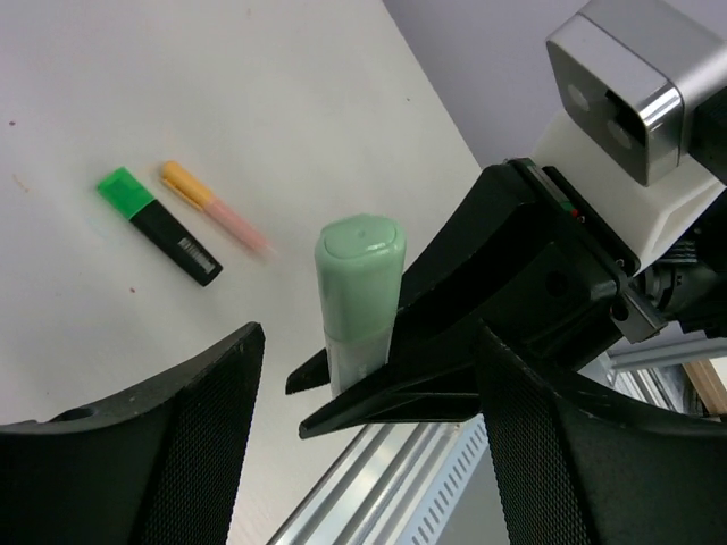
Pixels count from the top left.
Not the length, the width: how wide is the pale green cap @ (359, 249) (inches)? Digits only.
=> 0.9
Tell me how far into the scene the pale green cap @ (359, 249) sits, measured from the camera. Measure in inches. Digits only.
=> 4.2
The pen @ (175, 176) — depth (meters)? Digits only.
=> 0.348
